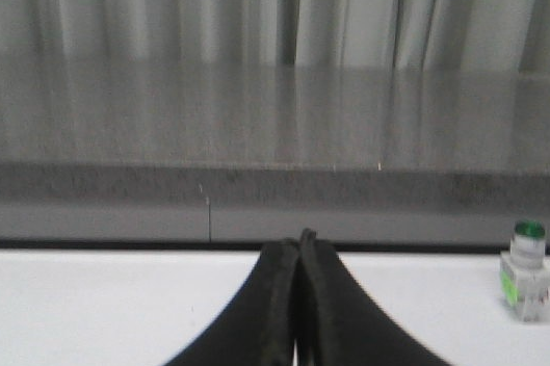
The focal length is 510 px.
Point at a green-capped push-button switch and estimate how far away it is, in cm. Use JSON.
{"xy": [526, 271], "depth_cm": 43.6}
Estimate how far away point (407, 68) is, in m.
1.130
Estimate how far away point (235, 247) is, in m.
0.557
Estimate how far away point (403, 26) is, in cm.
110.9
